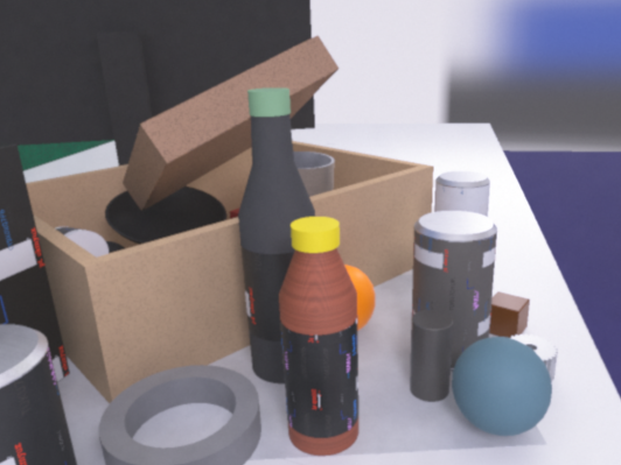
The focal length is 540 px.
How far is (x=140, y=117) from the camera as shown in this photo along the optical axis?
0.81 metres

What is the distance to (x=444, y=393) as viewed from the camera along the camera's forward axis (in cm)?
41.3

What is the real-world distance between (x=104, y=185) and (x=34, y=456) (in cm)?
42.5

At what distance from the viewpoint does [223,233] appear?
455mm

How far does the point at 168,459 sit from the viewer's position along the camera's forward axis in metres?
0.34

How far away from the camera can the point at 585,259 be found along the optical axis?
2.44m

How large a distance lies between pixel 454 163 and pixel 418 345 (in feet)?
2.68

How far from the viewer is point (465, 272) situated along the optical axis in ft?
1.36

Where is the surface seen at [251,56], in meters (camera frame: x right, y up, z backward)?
(-0.089, 0.267, -0.828)

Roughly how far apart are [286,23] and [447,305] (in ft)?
1.83

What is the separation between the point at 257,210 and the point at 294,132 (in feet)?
4.05

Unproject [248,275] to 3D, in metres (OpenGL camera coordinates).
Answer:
(-0.048, -0.034, -0.425)

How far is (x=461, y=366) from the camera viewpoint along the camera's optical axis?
0.37 metres

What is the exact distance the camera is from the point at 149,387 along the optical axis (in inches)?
16.12

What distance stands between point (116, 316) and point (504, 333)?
33.4 centimetres

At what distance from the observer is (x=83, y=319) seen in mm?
425

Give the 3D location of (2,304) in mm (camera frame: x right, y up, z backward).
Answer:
(-227, -54, -410)
